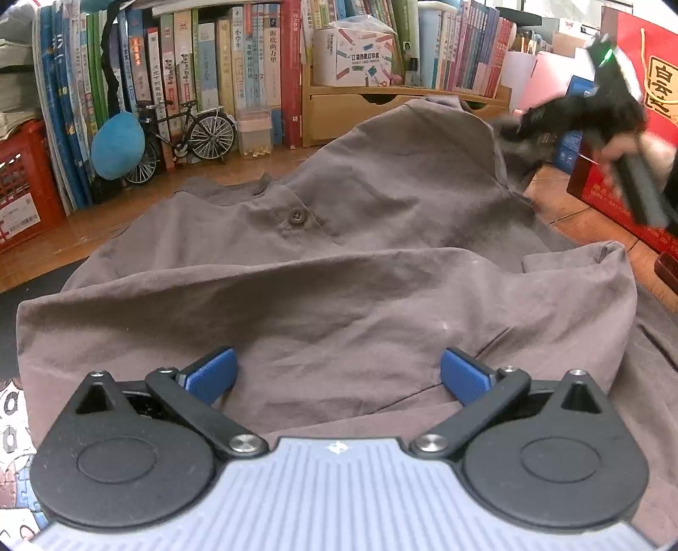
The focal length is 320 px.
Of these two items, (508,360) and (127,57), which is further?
(127,57)

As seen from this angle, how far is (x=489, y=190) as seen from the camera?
248 mm

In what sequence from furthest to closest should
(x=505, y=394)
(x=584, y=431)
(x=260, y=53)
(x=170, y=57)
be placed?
(x=260, y=53) → (x=170, y=57) → (x=505, y=394) → (x=584, y=431)

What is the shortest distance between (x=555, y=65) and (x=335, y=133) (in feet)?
1.601

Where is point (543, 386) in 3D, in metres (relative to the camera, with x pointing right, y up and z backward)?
(0.065, -0.035, -0.083)

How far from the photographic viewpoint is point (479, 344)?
0.491 feet

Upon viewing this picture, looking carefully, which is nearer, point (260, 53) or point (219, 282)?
point (219, 282)

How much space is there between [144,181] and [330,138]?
27.2 cm

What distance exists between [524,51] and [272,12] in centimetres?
55.0

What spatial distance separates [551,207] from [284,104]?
393mm

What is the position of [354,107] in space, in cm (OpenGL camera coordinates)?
(1.8, 25.7, -42.6)

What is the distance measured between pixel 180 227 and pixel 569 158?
64.6cm

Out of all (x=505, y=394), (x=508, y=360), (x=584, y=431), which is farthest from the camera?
(x=508, y=360)

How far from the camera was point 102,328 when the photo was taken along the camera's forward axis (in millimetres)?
137

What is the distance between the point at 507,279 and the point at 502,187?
112mm

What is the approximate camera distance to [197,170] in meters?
0.368

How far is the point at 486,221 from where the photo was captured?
0.788ft

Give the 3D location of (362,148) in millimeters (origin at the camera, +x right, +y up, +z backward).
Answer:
(16, 110, -253)

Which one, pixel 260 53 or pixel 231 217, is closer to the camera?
pixel 231 217

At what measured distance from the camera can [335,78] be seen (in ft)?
1.272

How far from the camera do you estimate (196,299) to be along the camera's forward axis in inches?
5.80

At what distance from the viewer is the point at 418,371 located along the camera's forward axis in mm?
140

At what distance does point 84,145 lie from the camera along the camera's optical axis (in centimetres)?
26.1
